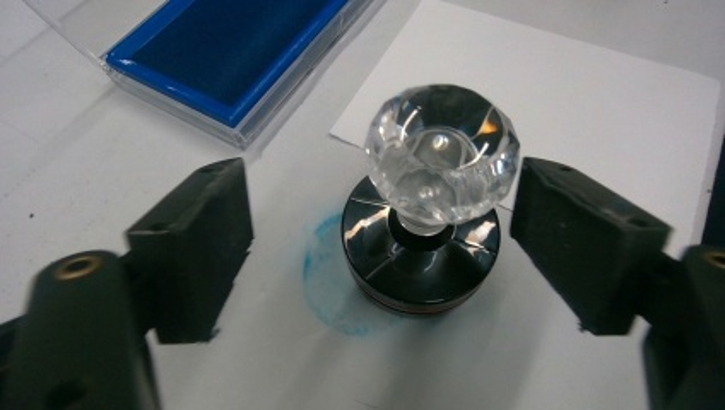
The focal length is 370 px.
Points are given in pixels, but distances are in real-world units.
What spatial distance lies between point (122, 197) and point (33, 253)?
39 mm

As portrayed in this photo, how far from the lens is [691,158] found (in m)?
0.153

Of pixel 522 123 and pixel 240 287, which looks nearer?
pixel 240 287

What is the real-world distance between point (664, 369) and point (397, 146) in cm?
6.2

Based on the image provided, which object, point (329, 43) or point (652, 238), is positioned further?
point (329, 43)

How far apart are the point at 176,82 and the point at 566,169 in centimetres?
16.4

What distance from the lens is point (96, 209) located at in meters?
0.159

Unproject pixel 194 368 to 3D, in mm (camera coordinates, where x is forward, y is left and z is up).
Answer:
(128, 59, -56)

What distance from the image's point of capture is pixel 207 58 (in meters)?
0.175

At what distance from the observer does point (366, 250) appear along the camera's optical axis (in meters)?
0.118

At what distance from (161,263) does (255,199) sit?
87mm

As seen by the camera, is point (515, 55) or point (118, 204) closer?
point (118, 204)

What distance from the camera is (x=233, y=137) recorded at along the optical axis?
161 millimetres

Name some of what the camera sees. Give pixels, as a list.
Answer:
- clear faceted knob (440, 154)

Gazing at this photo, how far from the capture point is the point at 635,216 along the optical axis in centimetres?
7.2

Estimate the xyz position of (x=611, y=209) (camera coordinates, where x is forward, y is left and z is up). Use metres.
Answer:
(0.074, -0.050, -0.001)

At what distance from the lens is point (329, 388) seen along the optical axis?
0.402ft

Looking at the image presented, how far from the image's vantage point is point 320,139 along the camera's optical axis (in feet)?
0.552
